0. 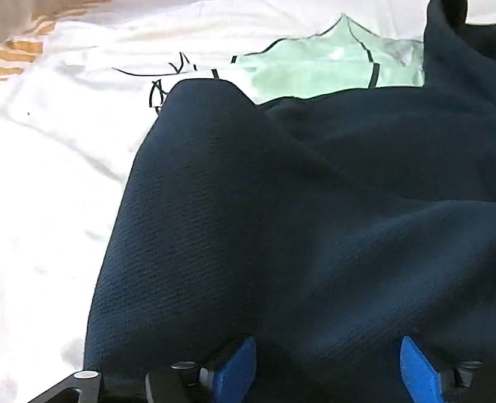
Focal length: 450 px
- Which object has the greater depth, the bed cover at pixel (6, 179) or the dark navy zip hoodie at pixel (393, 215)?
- The bed cover.
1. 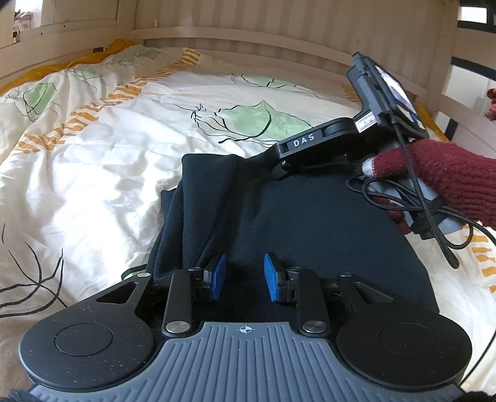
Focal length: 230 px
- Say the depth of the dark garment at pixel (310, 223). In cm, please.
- Approximately 16.9 cm.
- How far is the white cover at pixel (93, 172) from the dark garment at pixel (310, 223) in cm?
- Approximately 25.5 cm.
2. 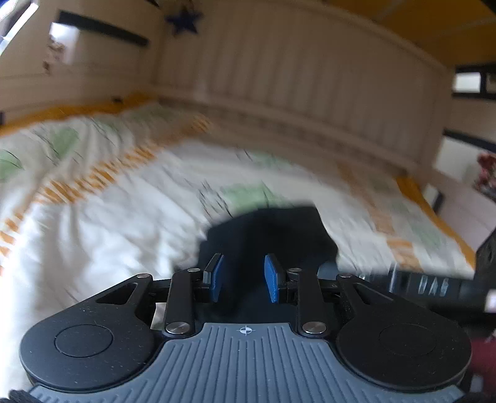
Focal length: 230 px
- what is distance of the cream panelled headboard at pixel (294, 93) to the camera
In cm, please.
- Approximately 115.3 cm.
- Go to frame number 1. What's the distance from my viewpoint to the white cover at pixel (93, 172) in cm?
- Approximately 24.1 cm.
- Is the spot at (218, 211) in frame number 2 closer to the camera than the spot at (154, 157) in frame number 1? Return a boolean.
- False
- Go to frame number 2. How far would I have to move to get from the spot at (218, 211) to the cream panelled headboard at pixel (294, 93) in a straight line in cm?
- Approximately 99.1 cm.
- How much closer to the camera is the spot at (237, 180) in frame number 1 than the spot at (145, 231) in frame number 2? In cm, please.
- 16.3 cm.
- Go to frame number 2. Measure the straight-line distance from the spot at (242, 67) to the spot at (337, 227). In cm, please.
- Approximately 104.7 cm.
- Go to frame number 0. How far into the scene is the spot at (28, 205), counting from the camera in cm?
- Approximately 21.9 cm.
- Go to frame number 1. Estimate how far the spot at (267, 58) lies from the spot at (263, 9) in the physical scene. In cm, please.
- Approximately 28.5 cm.
